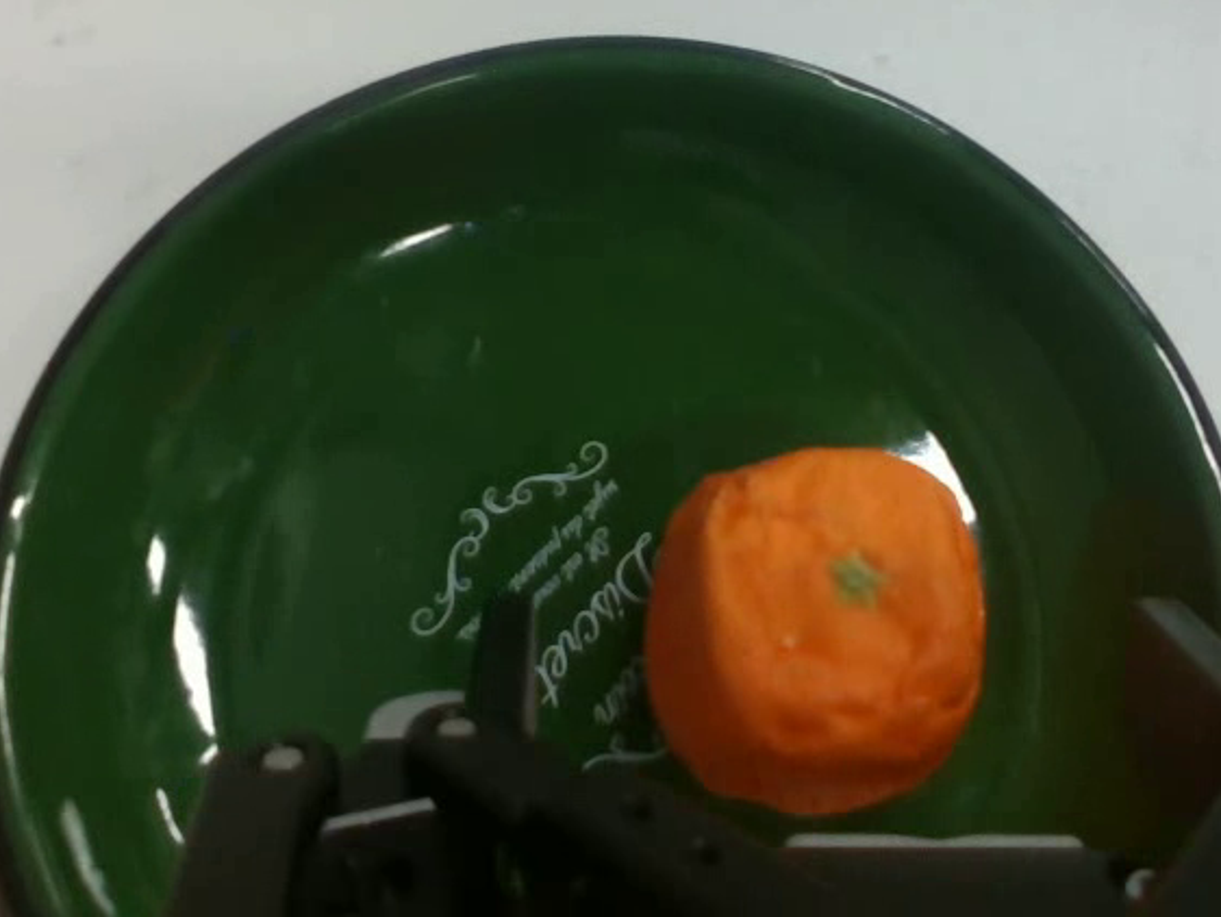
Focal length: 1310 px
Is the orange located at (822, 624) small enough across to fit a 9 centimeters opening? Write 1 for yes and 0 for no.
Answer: 1
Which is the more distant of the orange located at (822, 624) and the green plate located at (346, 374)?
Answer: Farther: the green plate
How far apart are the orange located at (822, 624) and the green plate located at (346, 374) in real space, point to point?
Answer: My estimate is 4 inches.
